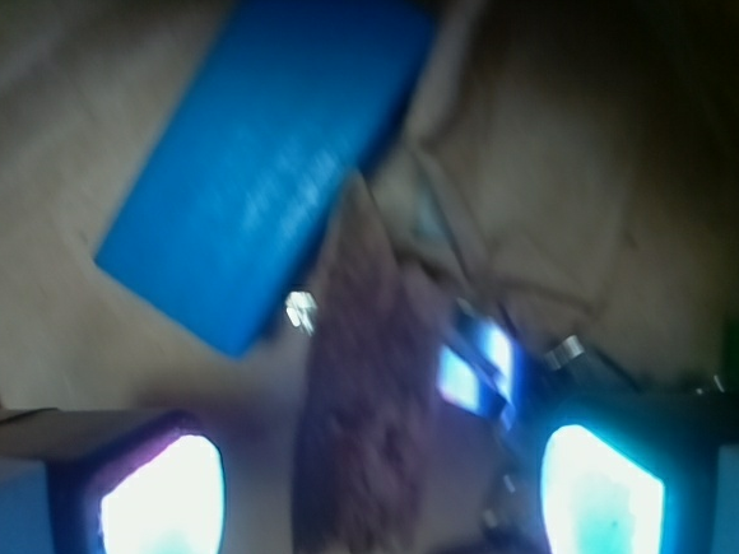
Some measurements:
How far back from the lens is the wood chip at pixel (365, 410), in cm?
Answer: Approx. 8.1 centimetres
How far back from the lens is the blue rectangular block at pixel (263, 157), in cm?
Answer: Approx. 7.3 centimetres
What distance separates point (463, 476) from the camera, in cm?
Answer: Approx. 8.2 centimetres
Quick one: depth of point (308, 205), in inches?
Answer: Approx. 2.9 inches
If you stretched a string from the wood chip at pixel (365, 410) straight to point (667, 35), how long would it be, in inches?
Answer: Approx. 3.8 inches
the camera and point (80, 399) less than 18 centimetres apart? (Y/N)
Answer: Y
